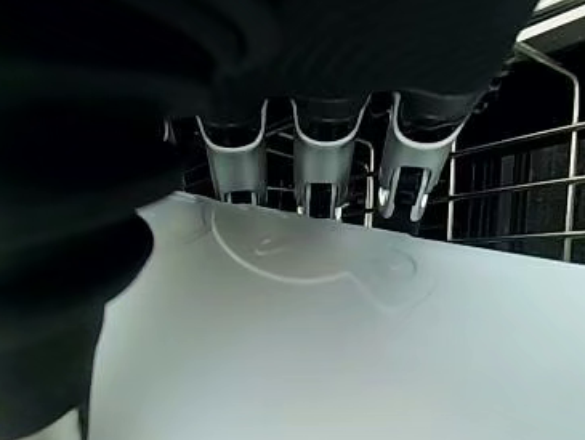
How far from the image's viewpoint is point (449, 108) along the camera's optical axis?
0.376 ft

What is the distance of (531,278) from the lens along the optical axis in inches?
4.49

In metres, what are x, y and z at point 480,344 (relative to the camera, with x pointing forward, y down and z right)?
(0.104, 0.026, 0.039)

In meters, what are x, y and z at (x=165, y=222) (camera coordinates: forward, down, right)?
(0.113, 0.001, -0.028)

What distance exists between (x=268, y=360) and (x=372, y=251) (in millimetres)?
34

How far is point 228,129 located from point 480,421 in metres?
0.09

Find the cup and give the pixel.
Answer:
(412, 432)

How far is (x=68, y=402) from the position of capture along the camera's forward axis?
67 mm

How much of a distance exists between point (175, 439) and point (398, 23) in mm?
82

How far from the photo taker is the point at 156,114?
60 millimetres

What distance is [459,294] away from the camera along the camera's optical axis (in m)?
0.11

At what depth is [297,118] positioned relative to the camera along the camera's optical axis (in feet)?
0.44

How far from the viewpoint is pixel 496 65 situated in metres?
0.09

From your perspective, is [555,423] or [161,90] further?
[555,423]

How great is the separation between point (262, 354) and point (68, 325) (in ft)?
0.16

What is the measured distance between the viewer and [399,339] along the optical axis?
0.337 ft

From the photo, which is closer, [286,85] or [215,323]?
[286,85]

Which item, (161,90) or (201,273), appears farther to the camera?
(201,273)
